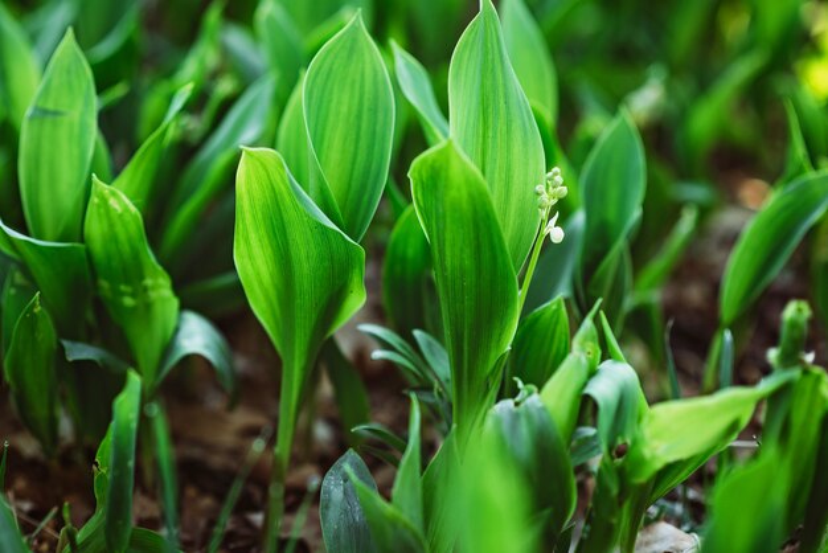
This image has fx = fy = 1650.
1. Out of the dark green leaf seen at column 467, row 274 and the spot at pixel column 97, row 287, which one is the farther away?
the spot at pixel column 97, row 287
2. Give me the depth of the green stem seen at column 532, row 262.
roughly 68.5 centimetres
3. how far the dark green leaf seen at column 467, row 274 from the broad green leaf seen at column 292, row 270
roughly 8.1 centimetres
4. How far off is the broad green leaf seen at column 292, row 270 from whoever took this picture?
roughly 71.2 centimetres
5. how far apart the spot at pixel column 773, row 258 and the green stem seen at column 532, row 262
roughly 18.0 centimetres
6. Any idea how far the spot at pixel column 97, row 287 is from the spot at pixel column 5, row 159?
roughly 11.3 centimetres
